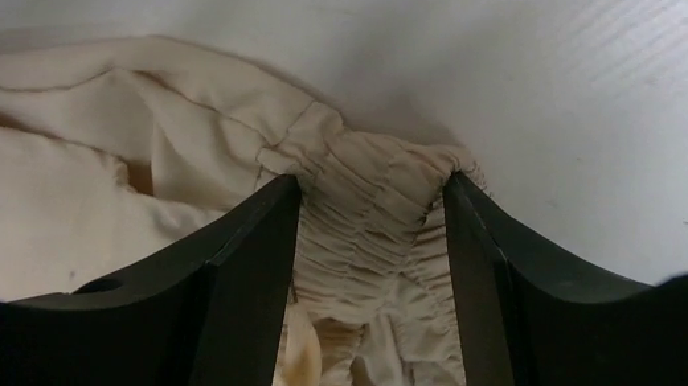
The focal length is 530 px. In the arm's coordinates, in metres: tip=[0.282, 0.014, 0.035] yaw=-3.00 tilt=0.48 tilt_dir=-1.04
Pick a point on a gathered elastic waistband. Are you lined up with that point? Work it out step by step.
Gathered elastic waistband: pixel (367, 231)
Where the gripper would land: (371, 182)
Offset right in the image ≈ -0.001 m
Offset up in the image ≈ -0.016 m
Image right, in the arm's axes = (cos(yaw), sin(yaw)) = (cos(-3.00), sin(-3.00)) = (-0.990, -0.141)
Image up, in the arm's axes = (-sin(yaw), cos(yaw)) = (0.141, -0.990)
Move = offset right * image right + offset up * image up = -0.001 * (-0.990, -0.141) + (-0.016) * (0.141, -0.990) = (-0.001, 0.016) m
Goal = tip + move = (0.282, 0.014) + (-0.001, 0.016) = (0.281, 0.030) m
Length of the move = sqrt((-0.001)^2 + 0.016^2) = 0.016 m
Lined up (within 0.02 m)? 0.016 < 0.02, so yes
